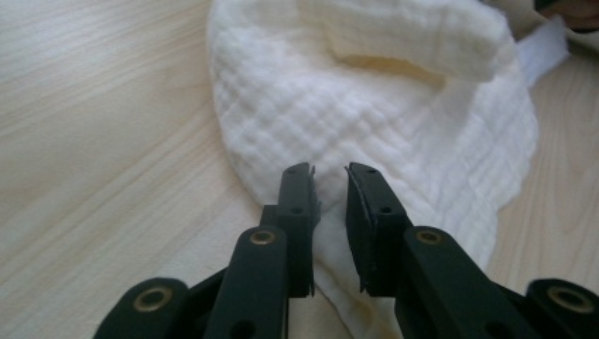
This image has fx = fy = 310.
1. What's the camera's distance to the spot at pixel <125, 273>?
9.6 cm.
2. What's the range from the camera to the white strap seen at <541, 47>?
21.1 cm.
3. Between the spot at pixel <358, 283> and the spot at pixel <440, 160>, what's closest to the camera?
The spot at pixel <358, 283>.
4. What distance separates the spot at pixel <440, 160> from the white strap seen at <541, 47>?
16.7 cm.
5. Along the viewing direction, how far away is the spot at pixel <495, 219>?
11.9 cm.
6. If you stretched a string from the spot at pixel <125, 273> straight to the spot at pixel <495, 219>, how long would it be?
13.5 cm.
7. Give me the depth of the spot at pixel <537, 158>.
16.1 cm.
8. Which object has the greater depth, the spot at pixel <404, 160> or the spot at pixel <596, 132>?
The spot at pixel <596, 132>.
